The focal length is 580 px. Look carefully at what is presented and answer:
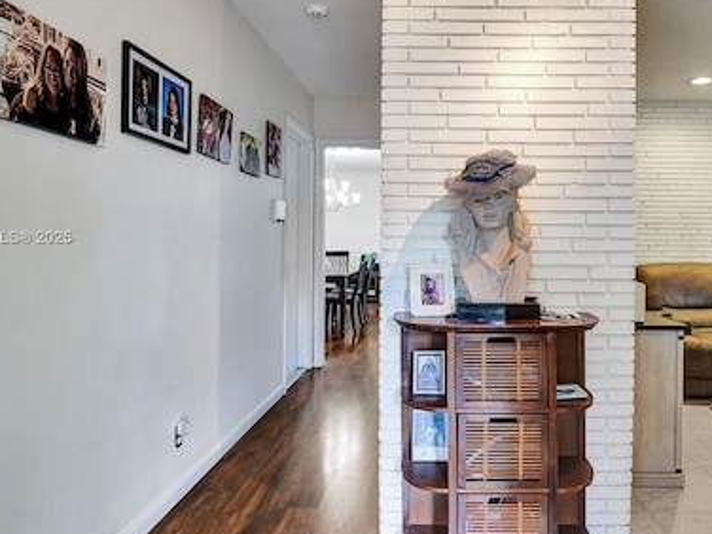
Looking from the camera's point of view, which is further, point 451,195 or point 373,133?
point 373,133

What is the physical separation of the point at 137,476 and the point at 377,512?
101 centimetres

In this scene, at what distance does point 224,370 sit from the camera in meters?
3.37

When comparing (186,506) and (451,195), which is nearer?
(451,195)

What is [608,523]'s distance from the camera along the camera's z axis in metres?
2.18

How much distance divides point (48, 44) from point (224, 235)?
1560mm

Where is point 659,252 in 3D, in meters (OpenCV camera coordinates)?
(2.92, -0.13, 5.18)

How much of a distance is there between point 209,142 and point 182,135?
32cm

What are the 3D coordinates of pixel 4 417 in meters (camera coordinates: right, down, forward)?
(-0.95, 0.41, 1.75)

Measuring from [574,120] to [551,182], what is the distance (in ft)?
0.85

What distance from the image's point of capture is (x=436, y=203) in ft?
7.29

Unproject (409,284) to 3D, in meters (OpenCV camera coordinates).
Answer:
(0.21, 0.06, 2.14)

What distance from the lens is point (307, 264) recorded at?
17.4 ft

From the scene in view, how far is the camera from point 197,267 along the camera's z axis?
9.67 feet

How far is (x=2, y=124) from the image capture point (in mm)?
1690

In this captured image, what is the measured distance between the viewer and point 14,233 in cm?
176

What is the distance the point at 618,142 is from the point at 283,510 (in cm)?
214

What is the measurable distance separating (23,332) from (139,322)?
62 centimetres

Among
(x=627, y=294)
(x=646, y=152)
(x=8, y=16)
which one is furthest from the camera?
(x=646, y=152)

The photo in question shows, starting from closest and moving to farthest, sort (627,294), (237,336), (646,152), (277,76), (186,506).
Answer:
1. (627,294)
2. (186,506)
3. (237,336)
4. (277,76)
5. (646,152)

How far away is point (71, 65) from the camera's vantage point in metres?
1.94

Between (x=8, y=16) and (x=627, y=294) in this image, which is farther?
(x=627, y=294)

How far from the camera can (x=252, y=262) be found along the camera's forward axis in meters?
3.80
